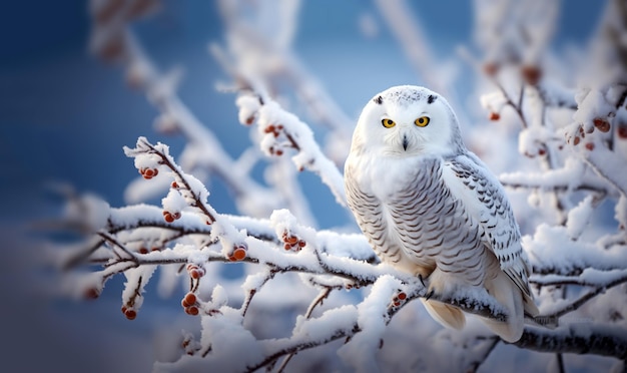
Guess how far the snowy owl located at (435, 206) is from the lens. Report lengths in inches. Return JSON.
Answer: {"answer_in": 58.8}
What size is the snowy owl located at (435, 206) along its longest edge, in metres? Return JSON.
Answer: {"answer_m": 0.550}
